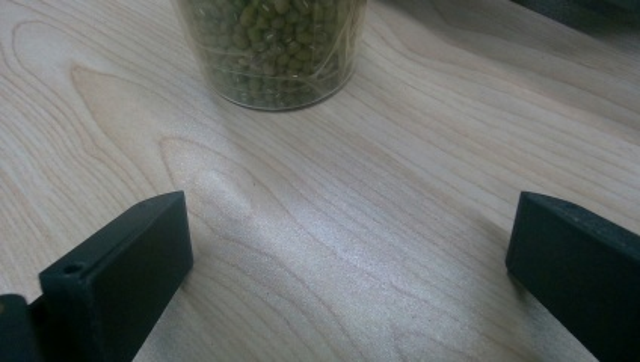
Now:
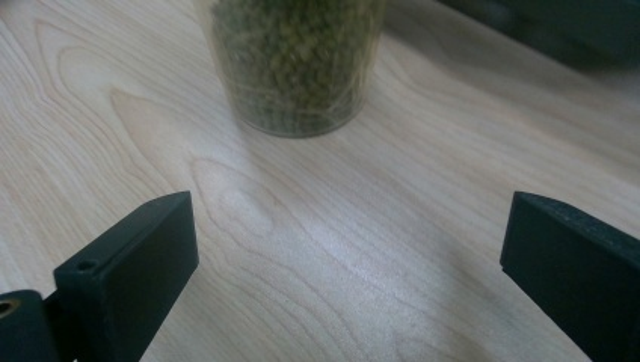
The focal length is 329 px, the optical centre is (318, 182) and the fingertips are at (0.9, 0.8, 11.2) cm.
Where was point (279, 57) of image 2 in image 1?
[250, 10]
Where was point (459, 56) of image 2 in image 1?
[458, 22]
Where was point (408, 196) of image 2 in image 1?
[404, 172]
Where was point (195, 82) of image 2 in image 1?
[166, 55]
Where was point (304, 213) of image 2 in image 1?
[287, 194]
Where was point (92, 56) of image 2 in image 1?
[52, 31]
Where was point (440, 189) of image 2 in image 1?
[440, 163]
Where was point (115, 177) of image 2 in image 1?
[74, 160]
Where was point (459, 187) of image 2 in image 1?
[462, 161]
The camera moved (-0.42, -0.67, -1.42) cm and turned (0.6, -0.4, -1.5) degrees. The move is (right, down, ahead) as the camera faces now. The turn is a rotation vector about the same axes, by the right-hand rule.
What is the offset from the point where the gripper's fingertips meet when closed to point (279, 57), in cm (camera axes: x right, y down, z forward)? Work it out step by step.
Match in image 1: (250, 10)
Lens distortion: small
Corrected for the turn = (250, 10) rotated by (-0.6, 0.4, 1.5) degrees = (257, 13)
Disparity in y = 13 − 57 = -44 px
Pixels from centre = 13 − 182 = -169 px
Depth = (focal length × move down − pixels from centre × move ahead) ÷ disparity = (329 × (-0.67) − (-169) × (-1.42)) ÷ (-44) = (-220.43 − 239.98) ÷ (-44) = -460.41 ÷ (-44) = 10.5 cm
Right of the camera = (x − centre x) × depth ÷ focal length = (279 − 318) × 10.5 ÷ 329 = -1.2 cm
Down from the camera = (y − centre y) × depth ÷ focal length = (57 − 182) × 10.5 ÷ 329 = -4.0 cm
Offset = (right, down, depth) − fingertips = (-1.2, -4.0, 10.5) − (0.9, 0.8, 11.2) = (-2.1, -4.8, -0.7) cm
If I closed now, would that point be between the fingertips? no
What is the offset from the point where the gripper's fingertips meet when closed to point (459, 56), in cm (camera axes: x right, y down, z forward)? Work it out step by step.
Match in image 1: (458, 22)
Lens distortion: small
Corrected for the turn = (458, 22) rotated by (-0.6, 0.4, 1.5) degrees = (464, 29)
Disparity in y = 29 − 56 = -27 px
Pixels from centre = 29 − 182 = -153 px
Depth = (focal length × move down − pixels from centre × move ahead) ÷ disparity = (329 × (-0.67) − (-153) × (-1.42)) ÷ (-27) = (-220.43 − 217.26) ÷ (-27) = -437.69 ÷ (-27) = 16.2 cm
Right of the camera = (x − centre x) × depth ÷ focal length = (459 − 318) × 16.2 ÷ 329 = 6.9 cm
Down from the camera = (y − centre y) × depth ÷ focal length = (56 − 182) × 16.2 ÷ 329 = -6.2 cm
Offset = (right, down, depth) − fingertips = (6.9, -6.2, 16.2) − (0.9, 0.8, 11.2) = (6.0, -7.0, 5.0) cm
If I closed now, would that point be between the fingertips? no
